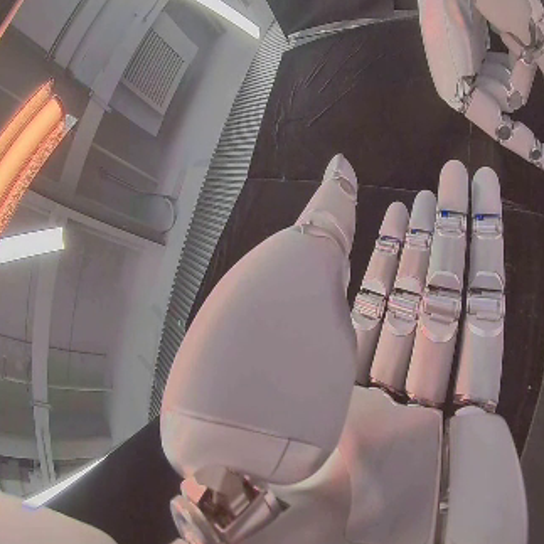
How far does the camera sit from point x=236, y=184?
Roughly 48.8 inches.
From where this photo was taken, how far away is point x=238, y=248?
Roughly 44.0 inches.
Does the camera see point x=521, y=310 from a shorter distance than point x=275, y=88? True or false?
True.
